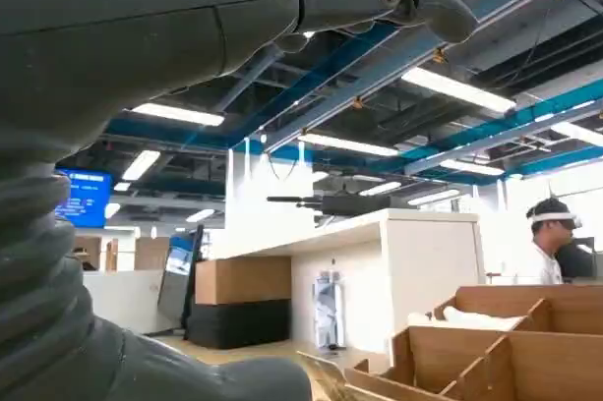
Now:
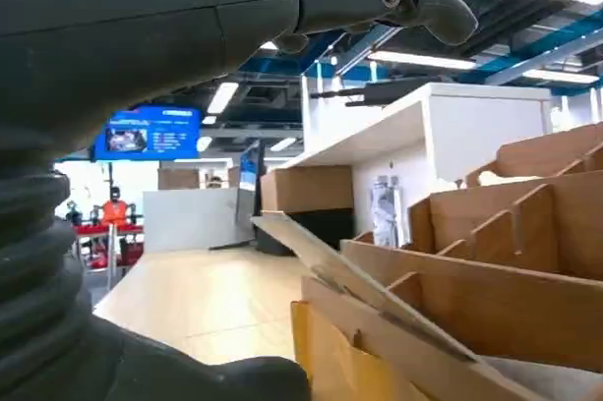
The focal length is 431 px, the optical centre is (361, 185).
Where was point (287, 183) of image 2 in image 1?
[228, 274]
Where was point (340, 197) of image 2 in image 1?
[278, 288]
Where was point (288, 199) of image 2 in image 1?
[228, 289]
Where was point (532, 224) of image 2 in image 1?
[498, 367]
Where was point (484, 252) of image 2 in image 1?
[469, 390]
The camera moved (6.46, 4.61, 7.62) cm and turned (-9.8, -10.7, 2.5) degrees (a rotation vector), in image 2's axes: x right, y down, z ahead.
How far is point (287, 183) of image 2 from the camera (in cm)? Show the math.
Same point in image 1: (228, 274)
Lens distortion: small
Corrected for the turn = (228, 274) rotated by (9.8, 10.7, -2.5) degrees = (316, 201)
Disparity in x = 316 − 287 = 29 px
Pixels from centre = 316 − 361 = -45 px
Depth = (focal length × move right − pixels from centre × move ahead) ÷ disparity = (431 × 6.46 − (-45) × 7.62) ÷ 29 = (2784.26 − (-342.9)) ÷ 29 = 3127.16 ÷ 29 = 107.8 cm
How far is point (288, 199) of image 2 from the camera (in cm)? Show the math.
Same point in image 1: (228, 289)
Lens distortion: small
Corrected for the turn = (228, 289) rotated by (9.8, 10.7, -2.5) degrees = (317, 214)
Disparity in x = 317 − 288 = 29 px
Pixels from centre = 317 − 361 = -44 px
Depth = (focal length × move right − pixels from centre × move ahead) ÷ disparity = (431 × 6.46 − (-44) × 7.62) ÷ 29 = (2784.26 − (-335.28)) ÷ 29 = 3119.54 ÷ 29 = 107.6 cm
